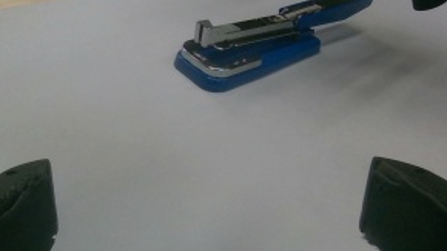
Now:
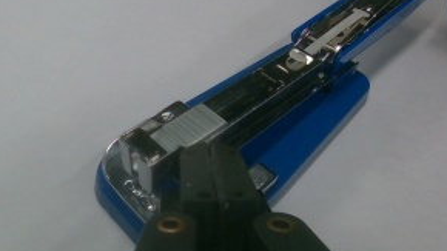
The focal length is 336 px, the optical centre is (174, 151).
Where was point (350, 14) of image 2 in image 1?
[311, 6]
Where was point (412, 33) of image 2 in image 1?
[356, 32]
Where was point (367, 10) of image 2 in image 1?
[321, 5]
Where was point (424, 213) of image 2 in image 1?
[332, 92]
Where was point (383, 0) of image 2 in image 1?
[331, 2]
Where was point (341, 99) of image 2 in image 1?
[302, 45]
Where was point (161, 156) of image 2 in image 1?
[213, 31]
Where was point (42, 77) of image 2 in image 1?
[146, 21]
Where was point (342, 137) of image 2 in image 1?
[301, 63]
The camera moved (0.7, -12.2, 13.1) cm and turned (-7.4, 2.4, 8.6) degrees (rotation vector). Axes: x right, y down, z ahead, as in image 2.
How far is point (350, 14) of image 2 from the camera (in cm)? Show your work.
In image 1: (311, 6)
Lens distortion: small
Corrected for the turn = (311, 6) rotated by (7.4, -2.4, -8.6) degrees = (276, -65)
Parallax in y = -65 - 14 = -79 px
Pixels from centre = -65 - 151 = -216 px
Depth = (focal length * move down - pixels from centre * move ahead) / parallax = (336 * (-12.2) - (-216) * 13.1) / (-79) = (-4099.2 - (-2829.6)) / (-79) = -1269.6 / (-79) = 16.1 cm
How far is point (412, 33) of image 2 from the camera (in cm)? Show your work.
In image 1: (356, 32)
Lens distortion: small
Corrected for the turn = (356, 32) rotated by (7.4, -2.4, -8.6) degrees = (325, -43)
Parallax in x = 325 - 412 = -87 px
Pixels from centre = 325 - 174 = 151 px
Depth = (focal length * move right - pixels from centre * move ahead) / parallax = (336 * 0.7 - 151 * 13.1) / (-87) = (235.2 - 1978.1) / (-87) = -1742.9 / (-87) = 20.0 cm
